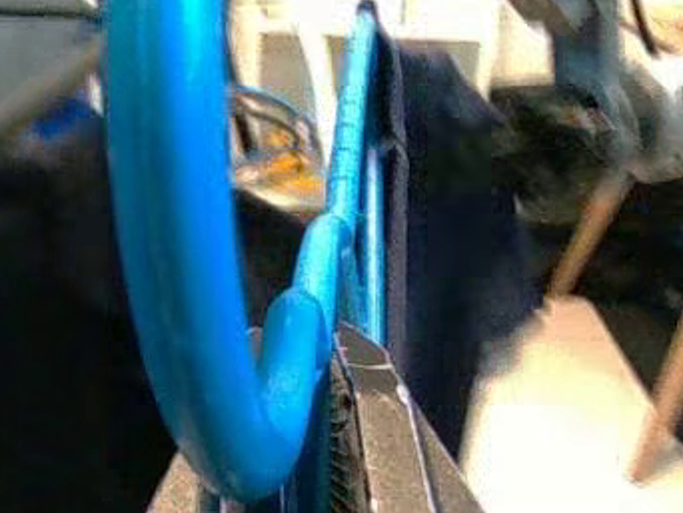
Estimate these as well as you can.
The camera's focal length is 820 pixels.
Q1. For pixel (398,476) and pixel (204,10), which is farther from the camera? Use a full sentence.
A1. When pixel (398,476) and pixel (204,10) are compared by camera distance, the farther is pixel (398,476).

Q2. Please determine how far apart pixel (162,394) and pixel (398,476) are. Use a full sentence.
A2. Measured in 3D, the distance from pixel (162,394) to pixel (398,476) is 2.7 centimetres.

Q3. Pixel (546,20) or pixel (162,394), which one's closer? Use a full sentence.
A3. Of pixel (162,394) and pixel (546,20), nearest the camera position is pixel (162,394).

Q4. What is the depth value of pixel (550,136)? Use a full sentence.
A4. Pixel (550,136) has a depth from the camera of 40.9 centimetres.

Q5. Between pixel (254,414) and pixel (558,150), which is nearer the lens? Use a full sentence.
A5. Between pixel (558,150) and pixel (254,414), the one closer to the camera is pixel (254,414).

